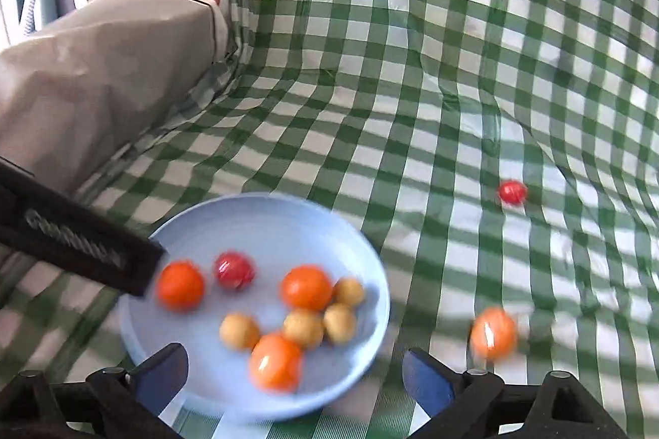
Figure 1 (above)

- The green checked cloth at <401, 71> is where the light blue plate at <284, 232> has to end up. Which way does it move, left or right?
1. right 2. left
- 1
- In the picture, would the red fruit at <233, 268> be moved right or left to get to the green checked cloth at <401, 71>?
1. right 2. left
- 1
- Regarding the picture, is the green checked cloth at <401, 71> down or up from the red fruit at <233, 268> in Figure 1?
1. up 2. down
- 1
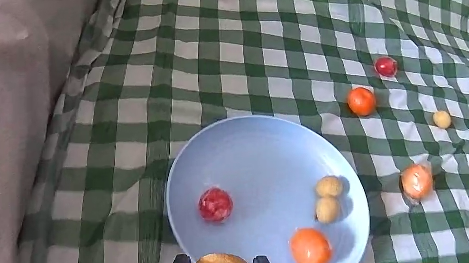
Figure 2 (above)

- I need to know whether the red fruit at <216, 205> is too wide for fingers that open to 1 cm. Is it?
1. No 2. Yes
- 2
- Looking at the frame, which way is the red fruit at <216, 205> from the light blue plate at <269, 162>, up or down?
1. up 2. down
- 2
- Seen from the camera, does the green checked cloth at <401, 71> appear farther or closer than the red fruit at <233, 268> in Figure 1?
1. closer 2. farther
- 2
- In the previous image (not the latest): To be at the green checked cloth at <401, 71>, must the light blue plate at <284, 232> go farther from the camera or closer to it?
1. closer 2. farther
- 2
